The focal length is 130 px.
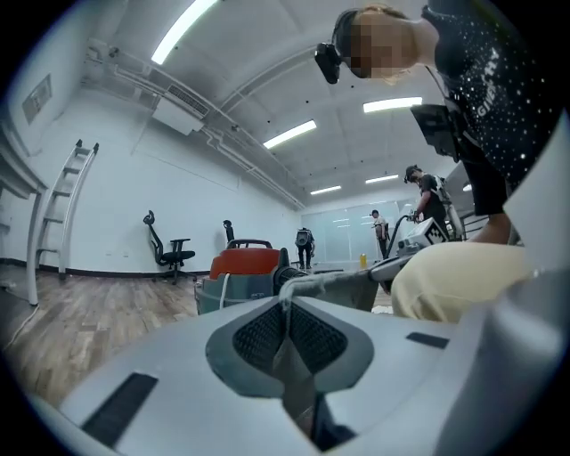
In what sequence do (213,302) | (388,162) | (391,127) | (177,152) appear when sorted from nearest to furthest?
(213,302), (177,152), (391,127), (388,162)

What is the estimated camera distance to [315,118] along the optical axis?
3.022 m

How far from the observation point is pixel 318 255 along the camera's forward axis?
20.537 ft

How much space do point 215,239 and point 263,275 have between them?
3139 mm

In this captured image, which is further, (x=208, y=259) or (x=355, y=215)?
(x=355, y=215)

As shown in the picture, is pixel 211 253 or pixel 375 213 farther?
pixel 375 213

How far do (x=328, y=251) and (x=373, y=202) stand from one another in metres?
3.091

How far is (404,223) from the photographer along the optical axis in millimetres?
4314

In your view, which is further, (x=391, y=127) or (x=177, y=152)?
(x=391, y=127)

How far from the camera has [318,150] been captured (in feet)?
14.208

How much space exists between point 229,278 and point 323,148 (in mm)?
5088

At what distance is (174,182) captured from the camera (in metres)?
2.228

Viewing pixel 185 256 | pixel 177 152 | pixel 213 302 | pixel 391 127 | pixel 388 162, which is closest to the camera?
pixel 213 302

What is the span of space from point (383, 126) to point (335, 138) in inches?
61.95

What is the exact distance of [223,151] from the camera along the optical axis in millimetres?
2897

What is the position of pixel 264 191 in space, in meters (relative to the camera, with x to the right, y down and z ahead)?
(-0.800, -1.429, 4.996)

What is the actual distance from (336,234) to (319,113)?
15.832ft

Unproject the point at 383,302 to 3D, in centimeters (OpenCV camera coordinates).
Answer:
(85.7, 64.7, 93.1)

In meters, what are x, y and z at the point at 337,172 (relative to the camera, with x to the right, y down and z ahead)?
(2.278, -2.458, 5.423)

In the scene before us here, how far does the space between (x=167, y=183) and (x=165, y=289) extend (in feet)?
6.762

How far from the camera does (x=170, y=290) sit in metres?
1.237

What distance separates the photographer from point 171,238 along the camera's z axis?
2.117 meters

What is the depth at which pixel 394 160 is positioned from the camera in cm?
434.3
